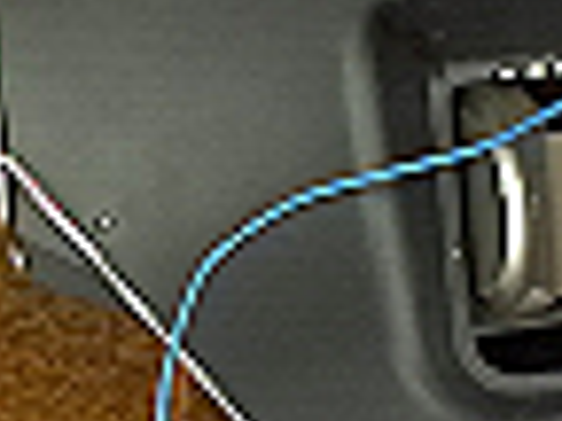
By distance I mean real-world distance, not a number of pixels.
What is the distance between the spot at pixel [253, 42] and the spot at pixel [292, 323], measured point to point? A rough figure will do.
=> About 16 centimeters
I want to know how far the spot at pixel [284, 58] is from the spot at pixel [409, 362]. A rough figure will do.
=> About 19 centimeters
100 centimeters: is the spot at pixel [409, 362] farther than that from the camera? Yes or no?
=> No
